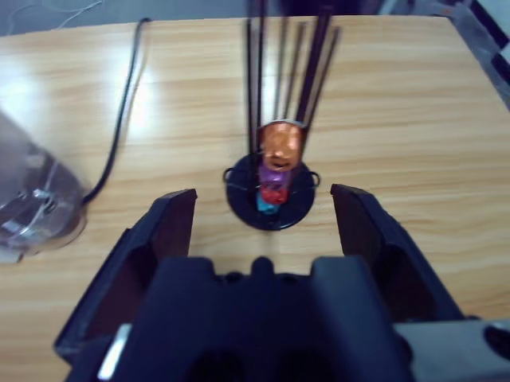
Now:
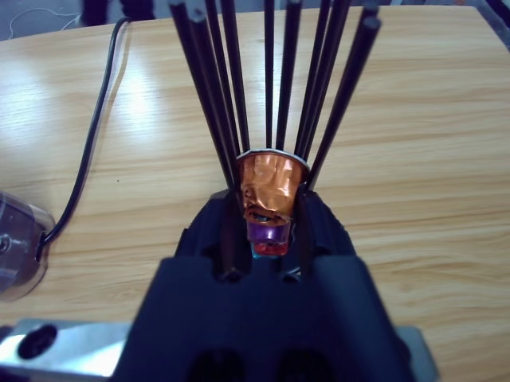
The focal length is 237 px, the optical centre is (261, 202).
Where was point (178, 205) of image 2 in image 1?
[195, 175]
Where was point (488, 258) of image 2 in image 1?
[446, 219]
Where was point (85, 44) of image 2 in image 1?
[108, 40]
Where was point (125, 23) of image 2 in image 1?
[145, 22]
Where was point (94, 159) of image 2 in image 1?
[123, 137]
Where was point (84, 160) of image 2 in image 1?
[115, 136]
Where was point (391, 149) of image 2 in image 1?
[370, 134]
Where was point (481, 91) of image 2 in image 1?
[448, 89]
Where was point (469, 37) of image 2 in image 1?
[441, 44]
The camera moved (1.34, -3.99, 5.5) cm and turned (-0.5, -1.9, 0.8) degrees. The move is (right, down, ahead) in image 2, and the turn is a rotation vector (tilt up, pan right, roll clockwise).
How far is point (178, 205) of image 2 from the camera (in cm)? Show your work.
Match in image 1: (195, 175)
Lens distortion: small
Without the rotation = (195, 175) rotated by (0.5, 1.9, -0.8) degrees = (203, 174)
Parallax in y = 174 − 205 = -31 px
Pixels from centre = 174 − 202 = -28 px
Depth = (focal length × move down − pixels from centre × move ahead) ÷ parallax = (237 × (-3.99) − (-28) × 5.5) ÷ (-31) = (-945.63 − (-154)) ÷ (-31) = -791.63 ÷ (-31) = 25.5 cm
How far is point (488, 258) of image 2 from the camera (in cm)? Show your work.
Match in image 1: (446, 219)
Lens distortion: too large to triangulate
Depth by eye ≈ 22.6 cm
